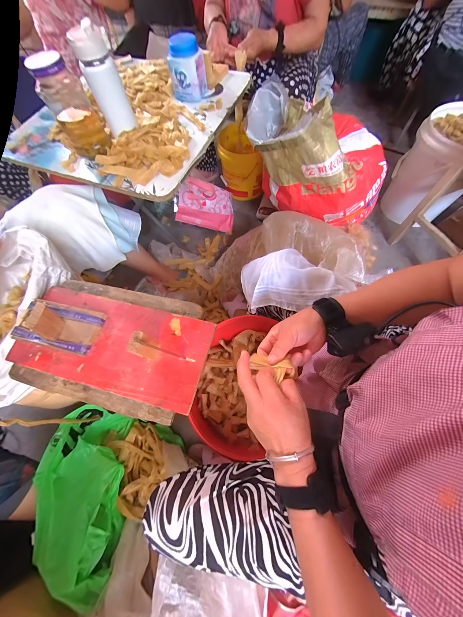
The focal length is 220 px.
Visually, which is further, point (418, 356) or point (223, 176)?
point (223, 176)

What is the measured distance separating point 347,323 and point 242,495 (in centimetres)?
30.8

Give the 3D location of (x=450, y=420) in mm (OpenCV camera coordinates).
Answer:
(181, 93, 184)

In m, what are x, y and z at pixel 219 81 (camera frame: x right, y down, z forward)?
(-0.039, -0.716, 0.699)

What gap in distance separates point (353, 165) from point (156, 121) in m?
0.565

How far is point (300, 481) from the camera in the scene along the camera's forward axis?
0.250 meters

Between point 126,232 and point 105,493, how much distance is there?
2.521 feet

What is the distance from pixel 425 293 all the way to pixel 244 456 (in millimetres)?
413

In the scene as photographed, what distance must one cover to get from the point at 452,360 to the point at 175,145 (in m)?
0.684

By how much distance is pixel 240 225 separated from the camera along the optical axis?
1.104 meters

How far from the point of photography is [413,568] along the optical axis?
0.557 ft

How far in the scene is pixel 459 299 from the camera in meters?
0.286

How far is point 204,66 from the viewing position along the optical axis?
632mm

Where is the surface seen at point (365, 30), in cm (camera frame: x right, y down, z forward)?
(61.7, -128.5, 102.4)

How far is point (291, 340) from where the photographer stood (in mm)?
333

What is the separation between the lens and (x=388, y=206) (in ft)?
3.356

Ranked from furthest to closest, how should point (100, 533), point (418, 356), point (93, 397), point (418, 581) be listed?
point (100, 533) → point (93, 397) → point (418, 356) → point (418, 581)

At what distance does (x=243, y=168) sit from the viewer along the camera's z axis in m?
0.999

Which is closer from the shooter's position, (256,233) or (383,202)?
(256,233)

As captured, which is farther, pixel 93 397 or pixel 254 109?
pixel 254 109

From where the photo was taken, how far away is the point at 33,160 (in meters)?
0.586

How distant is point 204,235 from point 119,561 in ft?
3.623

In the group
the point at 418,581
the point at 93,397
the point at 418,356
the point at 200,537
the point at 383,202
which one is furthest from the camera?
the point at 383,202
